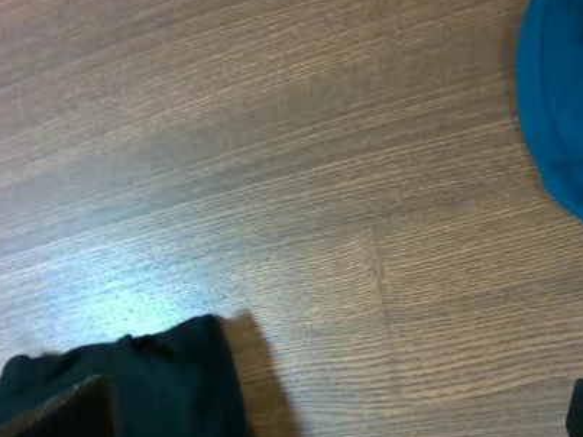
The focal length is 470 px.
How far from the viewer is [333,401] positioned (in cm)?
25.9

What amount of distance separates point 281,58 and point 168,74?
0.084 metres

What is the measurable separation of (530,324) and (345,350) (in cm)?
10.1

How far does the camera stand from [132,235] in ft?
1.074

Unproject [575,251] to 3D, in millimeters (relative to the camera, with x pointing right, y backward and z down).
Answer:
(146, -224, 17)

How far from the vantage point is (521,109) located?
0.237 m

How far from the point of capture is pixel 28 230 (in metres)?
0.361

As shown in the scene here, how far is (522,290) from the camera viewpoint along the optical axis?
0.231 m

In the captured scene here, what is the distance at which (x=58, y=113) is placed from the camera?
1.214 ft

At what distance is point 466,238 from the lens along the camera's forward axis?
24.6 cm

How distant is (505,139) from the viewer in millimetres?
247

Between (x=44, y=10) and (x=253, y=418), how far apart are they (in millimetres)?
345

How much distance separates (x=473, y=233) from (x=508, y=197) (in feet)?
0.089

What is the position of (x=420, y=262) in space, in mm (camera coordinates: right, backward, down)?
(72, -253, 24)

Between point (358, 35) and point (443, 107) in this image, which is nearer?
point (443, 107)

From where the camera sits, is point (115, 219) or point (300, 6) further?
point (115, 219)

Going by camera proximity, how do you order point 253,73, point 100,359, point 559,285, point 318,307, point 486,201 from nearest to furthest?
point 559,285, point 486,201, point 318,307, point 100,359, point 253,73

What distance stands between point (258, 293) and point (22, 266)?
0.184 metres

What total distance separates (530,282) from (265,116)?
187 millimetres

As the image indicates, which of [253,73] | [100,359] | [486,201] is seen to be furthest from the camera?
[253,73]

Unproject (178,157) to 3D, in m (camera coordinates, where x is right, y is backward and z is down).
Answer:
(-0.073, -0.324, -0.041)

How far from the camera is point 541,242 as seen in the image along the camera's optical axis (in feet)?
0.759

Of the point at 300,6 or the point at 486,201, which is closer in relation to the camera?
the point at 486,201
